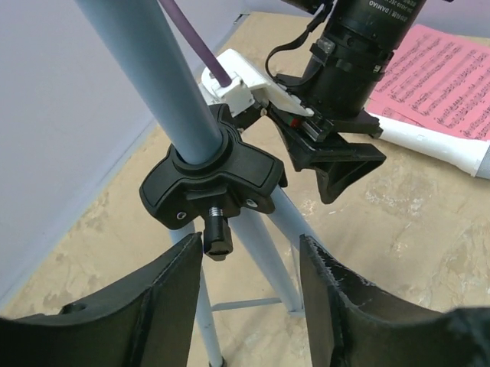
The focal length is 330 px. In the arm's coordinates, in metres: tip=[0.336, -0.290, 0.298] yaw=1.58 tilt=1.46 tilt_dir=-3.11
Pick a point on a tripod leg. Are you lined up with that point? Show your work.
Tripod leg: pixel (204, 321)
Where the gripper would land if lowered straight down: (314, 345)
Offset right in the picture: about -0.069 m
Offset up in the picture: about -0.004 m
Picture right, in the arm's axes = (cos(yaw), sin(yaw)) = (cos(1.58), sin(1.58)) = (-0.009, 1.000)
Picture up, in the arm's axes = (-sin(yaw), cos(yaw)) = (-1.000, -0.009)
Move = offset right * picture right + offset up * picture up = -0.069 * (-0.009, 1.000) + (-0.004) * (-1.000, -0.009) = (0.005, -0.069) m
Target = tip + move = (0.336, -0.290) + (0.005, -0.069) = (0.341, -0.359) m
Distance to move = sqrt(0.005^2 + (-0.069)^2) = 0.069 m
Lined up (within 0.02 m)? 0.069 >= 0.02, so no
